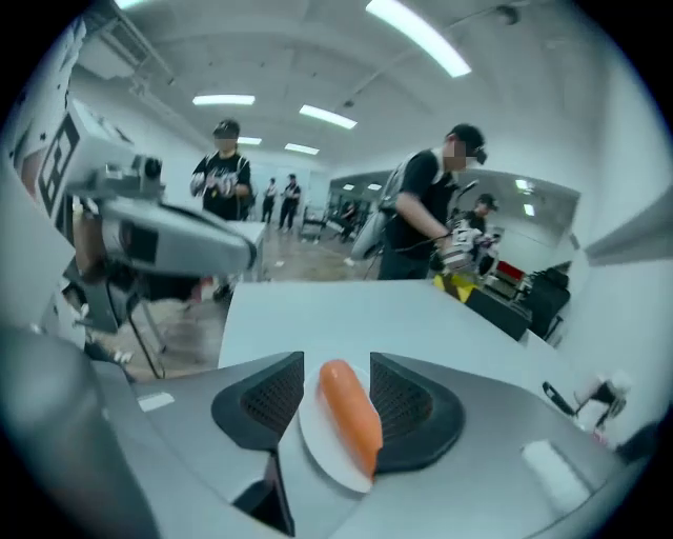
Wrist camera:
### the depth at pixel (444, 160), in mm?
about 634 millimetres

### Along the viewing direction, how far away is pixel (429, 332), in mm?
about 336 millimetres

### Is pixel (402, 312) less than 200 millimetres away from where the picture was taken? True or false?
false

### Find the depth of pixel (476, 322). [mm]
about 401 millimetres

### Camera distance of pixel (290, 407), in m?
about 0.087 metres

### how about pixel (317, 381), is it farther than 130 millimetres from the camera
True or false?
true

